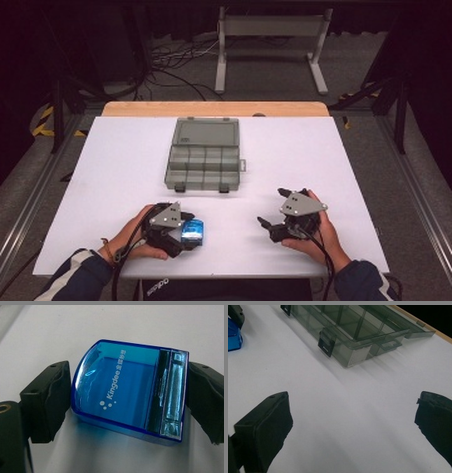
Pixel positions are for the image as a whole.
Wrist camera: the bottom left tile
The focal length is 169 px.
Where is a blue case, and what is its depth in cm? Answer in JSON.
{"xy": [130, 389], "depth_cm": 8.9}
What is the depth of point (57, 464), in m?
0.089
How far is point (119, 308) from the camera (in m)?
0.142
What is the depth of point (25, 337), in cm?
12.9
